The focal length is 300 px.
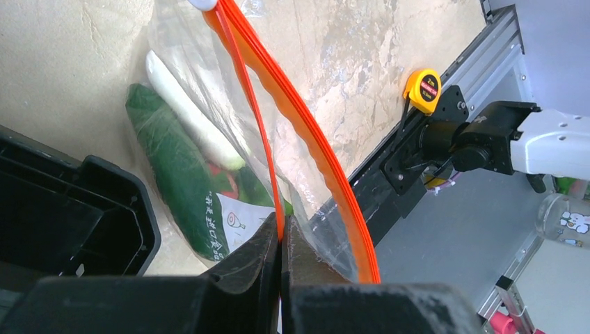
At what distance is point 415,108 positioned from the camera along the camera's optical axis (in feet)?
1.541

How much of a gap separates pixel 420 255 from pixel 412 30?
37.5 centimetres

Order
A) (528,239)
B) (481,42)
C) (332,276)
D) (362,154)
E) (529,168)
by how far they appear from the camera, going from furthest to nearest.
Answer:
(528,239), (481,42), (362,154), (529,168), (332,276)

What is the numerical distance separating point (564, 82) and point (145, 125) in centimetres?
71.6

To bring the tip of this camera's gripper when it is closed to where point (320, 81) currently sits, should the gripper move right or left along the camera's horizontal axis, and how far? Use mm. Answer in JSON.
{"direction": "right", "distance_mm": 34}

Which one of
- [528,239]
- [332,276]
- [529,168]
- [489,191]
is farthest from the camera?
[528,239]

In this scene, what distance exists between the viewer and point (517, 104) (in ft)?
1.256

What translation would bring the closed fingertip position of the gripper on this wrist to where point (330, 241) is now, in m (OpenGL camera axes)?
(0.051, -0.078, -0.269)

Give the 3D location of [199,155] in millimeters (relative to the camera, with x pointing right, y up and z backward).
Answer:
(-88, 11, -264)

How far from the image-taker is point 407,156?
1.519ft

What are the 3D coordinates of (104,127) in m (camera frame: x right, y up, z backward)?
(-0.181, 0.038, -0.276)

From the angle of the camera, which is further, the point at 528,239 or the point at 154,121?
the point at 528,239

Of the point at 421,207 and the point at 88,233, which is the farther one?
the point at 421,207

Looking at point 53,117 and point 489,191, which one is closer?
point 53,117

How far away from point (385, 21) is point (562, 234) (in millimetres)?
667

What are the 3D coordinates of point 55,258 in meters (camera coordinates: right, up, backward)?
(-0.196, -0.073, -0.239)

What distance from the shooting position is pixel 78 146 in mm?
269

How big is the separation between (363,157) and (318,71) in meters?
0.141

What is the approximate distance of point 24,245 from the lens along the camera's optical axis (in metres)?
0.228

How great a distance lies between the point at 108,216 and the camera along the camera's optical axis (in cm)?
24.8

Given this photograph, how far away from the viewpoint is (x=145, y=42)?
0.279 m

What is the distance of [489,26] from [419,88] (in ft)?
0.733

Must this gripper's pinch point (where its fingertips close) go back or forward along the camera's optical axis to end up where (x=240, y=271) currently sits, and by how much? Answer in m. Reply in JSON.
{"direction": "back", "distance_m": 0.069}

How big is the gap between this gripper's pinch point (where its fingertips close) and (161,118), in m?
0.186

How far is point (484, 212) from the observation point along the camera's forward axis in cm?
61.6

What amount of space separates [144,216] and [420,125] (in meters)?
0.401

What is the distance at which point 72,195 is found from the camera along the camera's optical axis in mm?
235
